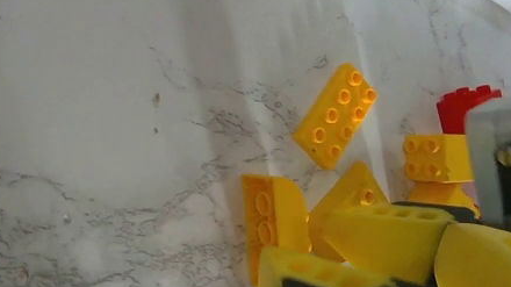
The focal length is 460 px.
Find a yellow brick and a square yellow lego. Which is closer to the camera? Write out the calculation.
Yellow brick: at (276, 212), depth ~ 23.3 cm
Square yellow lego: at (330, 124), depth ~ 27.9 cm
Depths: 23.3 < 27.9
Closer: yellow brick
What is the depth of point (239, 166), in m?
0.261
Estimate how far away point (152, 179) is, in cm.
23.6
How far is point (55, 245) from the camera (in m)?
0.212
